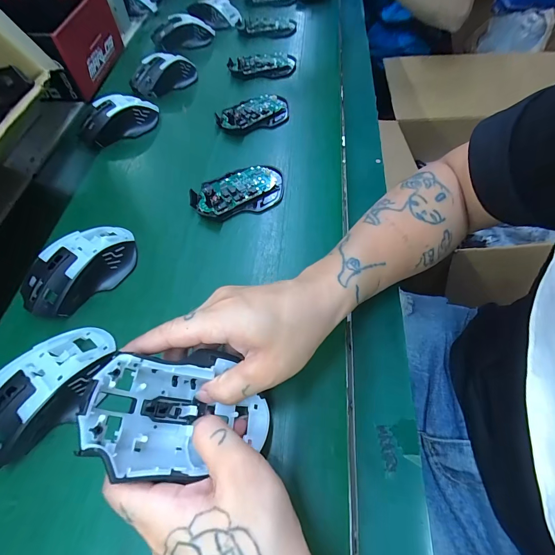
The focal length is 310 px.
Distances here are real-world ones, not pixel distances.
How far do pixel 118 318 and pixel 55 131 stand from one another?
0.343 metres

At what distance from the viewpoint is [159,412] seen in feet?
0.702

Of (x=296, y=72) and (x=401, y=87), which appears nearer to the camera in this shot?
(x=296, y=72)

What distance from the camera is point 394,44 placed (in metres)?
0.767

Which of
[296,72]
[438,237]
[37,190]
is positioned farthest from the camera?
[296,72]

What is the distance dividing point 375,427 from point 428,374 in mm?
185

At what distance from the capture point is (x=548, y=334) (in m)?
0.228

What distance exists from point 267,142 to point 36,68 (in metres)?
0.256

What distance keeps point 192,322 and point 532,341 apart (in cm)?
25.7

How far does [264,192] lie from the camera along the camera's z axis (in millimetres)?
377

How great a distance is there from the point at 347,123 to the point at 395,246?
29.7 centimetres

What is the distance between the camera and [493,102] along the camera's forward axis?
34.42 inches

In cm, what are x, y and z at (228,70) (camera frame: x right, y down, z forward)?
(-8.1, -34.1, 51.3)

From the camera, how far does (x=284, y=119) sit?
46.2 centimetres

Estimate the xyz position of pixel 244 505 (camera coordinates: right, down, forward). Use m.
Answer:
(-0.017, 0.114, 0.156)

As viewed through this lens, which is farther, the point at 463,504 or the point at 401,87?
the point at 401,87

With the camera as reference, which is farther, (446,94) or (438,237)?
(446,94)

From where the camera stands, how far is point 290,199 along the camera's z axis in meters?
0.383

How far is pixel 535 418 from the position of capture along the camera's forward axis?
235 mm

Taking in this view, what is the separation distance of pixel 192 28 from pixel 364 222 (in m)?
0.521

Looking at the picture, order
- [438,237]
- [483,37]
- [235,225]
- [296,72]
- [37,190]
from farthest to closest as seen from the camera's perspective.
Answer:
[483,37] > [296,72] > [37,190] > [235,225] > [438,237]

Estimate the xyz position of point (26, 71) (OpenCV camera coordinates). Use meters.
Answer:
(-0.249, -0.204, 0.310)

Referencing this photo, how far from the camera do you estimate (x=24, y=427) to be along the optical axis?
0.225 meters
